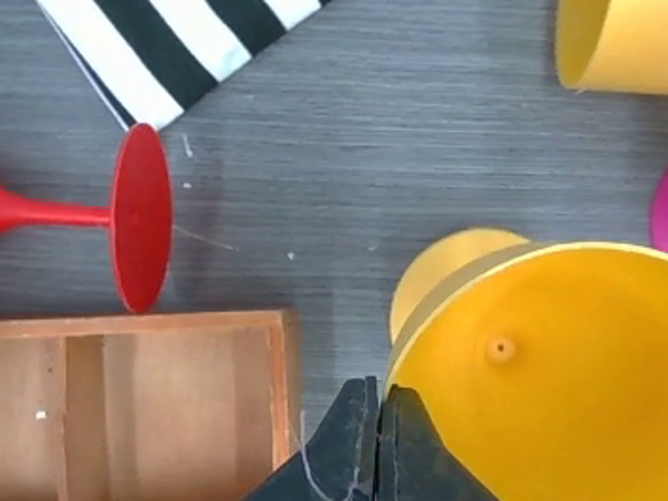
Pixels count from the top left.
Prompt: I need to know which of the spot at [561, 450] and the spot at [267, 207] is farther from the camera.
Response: spot at [267, 207]

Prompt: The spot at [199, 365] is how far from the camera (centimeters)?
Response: 33.1

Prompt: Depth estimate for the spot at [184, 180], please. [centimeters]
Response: 34.0

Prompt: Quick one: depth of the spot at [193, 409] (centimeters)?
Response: 33.0

